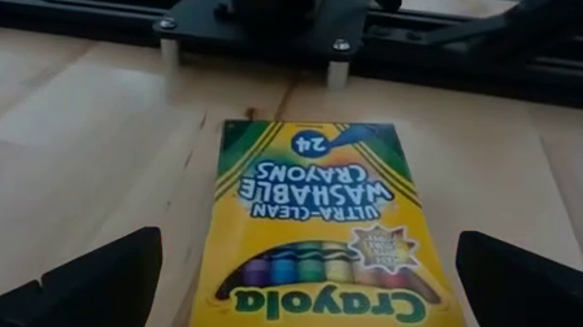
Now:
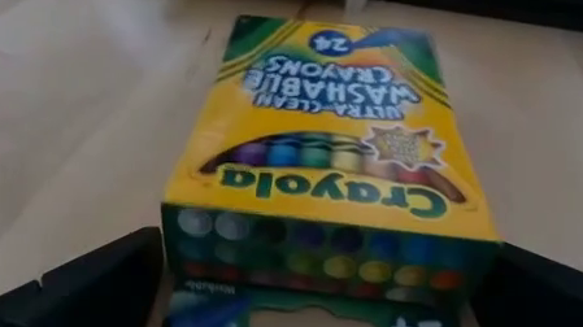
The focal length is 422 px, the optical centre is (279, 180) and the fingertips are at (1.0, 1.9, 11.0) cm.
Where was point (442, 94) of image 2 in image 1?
[410, 190]
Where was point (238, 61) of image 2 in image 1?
[231, 172]
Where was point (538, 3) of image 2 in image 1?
[501, 80]
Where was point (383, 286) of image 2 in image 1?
out of view
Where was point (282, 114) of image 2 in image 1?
[277, 224]
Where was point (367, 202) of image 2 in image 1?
[360, 313]
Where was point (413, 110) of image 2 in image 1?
[388, 208]
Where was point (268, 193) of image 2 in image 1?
[276, 314]
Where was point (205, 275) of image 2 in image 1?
out of view
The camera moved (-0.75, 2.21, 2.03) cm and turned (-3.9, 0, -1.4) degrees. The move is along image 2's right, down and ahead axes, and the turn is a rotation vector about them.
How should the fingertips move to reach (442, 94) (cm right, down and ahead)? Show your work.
Same point in image 1: (410, 190)
Lens distortion: small
Without the rotation = (410, 190) rotated by (3.9, 0, 1.4) degrees = (410, 164)
Parallax in y = 164 - 94 = 70 px
Pixels from centre = 164 - 180 = -16 px
Depth = (focal length * move down - pixels from centre * move ahead) / parallax = (422 * 2.21 - (-16) * 2.03) / 70 = (932.62 - (-32.48)) / 70 = 965.1 / 70 = 13.8 cm
Right of the camera = (x - centre x) * depth / focal length = (442 - 279) * 13.8 / 422 = 5.3 cm
Down from the camera = (y - centre y) * depth / focal length = (94 - 180) * 13.8 / 422 = -2.8 cm
Offset = (right, down, depth) - fingertips = (5.3, -2.8, 13.8) - (1.0, 1.9, 11.0) = (4.3, -4.7, 2.8) cm
If I closed now, would that point be between the fingertips? no
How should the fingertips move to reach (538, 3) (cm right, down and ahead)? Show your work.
Same point in image 1: (501, 80)
Lens distortion: small
Without the rotation = (501, 80) rotated by (3.9, 0, 1.4) degrees = (508, 55)
Parallax in y = 55 - 3 = 52 px
Pixels from centre = 55 - 180 = -125 px
Depth = (focal length * move down - pixels from centre * move ahead) / parallax = (422 * 2.21 - (-125) * 2.03) / 52 = (932.62 - (-253.75)) / 52 = 1186.37 / 52 = 22.8 cm
Right of the camera: about 14.1 cm
Down from the camera: about -9.8 cm
Offset = (right, down, depth) - fingertips = (14.1, -9.8, 22.8) - (1.0, 1.9, 11.0) = (13.1, -11.7, 11.8) cm
If I closed now, would that point be between the fingertips? no
